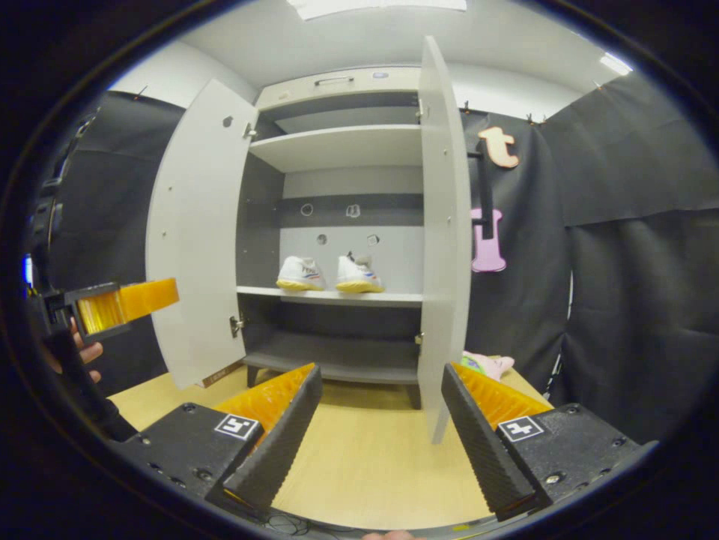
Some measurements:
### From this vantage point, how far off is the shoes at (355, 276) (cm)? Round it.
47

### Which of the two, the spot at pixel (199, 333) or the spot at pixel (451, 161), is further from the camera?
spot at pixel (199, 333)

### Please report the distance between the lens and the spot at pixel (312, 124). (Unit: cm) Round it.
69

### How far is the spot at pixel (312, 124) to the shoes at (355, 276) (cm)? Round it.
65

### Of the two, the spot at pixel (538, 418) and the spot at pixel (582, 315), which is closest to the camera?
spot at pixel (538, 418)

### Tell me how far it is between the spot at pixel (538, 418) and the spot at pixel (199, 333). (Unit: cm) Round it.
55

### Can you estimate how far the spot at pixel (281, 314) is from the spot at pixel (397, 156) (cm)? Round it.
71

